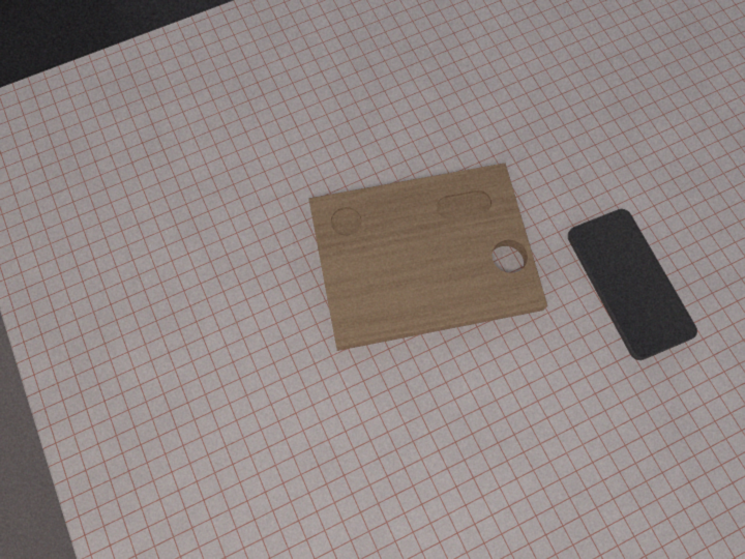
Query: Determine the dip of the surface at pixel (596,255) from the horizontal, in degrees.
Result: 0
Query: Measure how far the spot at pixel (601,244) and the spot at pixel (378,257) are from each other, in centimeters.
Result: 22.4
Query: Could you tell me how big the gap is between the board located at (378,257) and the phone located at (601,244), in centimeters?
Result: 4.5
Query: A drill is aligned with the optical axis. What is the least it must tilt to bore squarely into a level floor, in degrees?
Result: 18
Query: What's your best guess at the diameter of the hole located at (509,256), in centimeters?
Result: 3.5
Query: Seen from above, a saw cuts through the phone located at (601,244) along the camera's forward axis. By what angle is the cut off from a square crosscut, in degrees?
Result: 68
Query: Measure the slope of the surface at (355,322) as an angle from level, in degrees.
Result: 0
